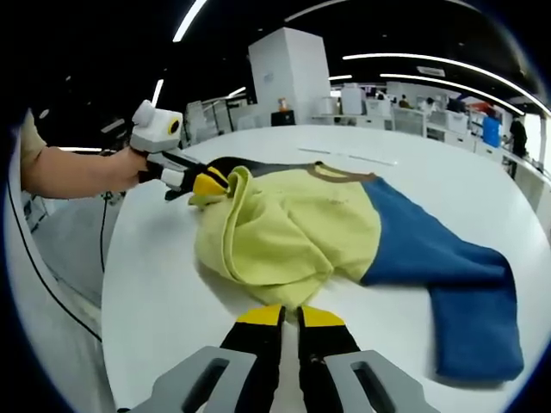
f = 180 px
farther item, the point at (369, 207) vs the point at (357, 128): The point at (357, 128)
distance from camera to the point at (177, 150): 26.3 centimetres
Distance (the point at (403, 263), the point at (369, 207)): 9.3 centimetres
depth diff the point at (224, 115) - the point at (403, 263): 504.4 centimetres
